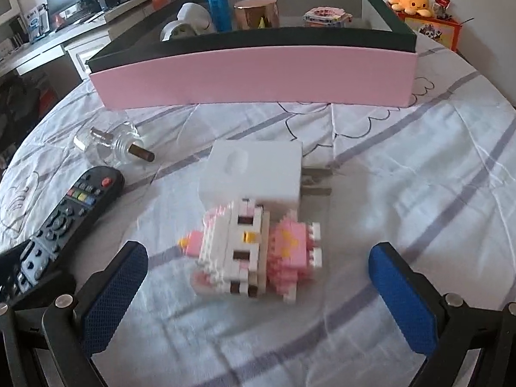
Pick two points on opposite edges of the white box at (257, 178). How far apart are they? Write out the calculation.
True size ≈ 4.8 cm
Edges: (201, 176), (300, 180)
Size in the image = √((300 - 201)² + (180 - 176)²) = 99 px
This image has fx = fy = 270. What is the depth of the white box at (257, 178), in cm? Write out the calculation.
Depth = focal length · true size / size in the image = 270 · 4.8 / 99 = 13.1 cm
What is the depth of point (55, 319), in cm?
5.1
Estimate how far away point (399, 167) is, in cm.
13.7
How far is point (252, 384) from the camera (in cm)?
7.7
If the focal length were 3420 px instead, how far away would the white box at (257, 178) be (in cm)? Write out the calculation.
Depth = focal length · true size / size in the image = 3420 · 4.8 / 99 = 165.8 cm
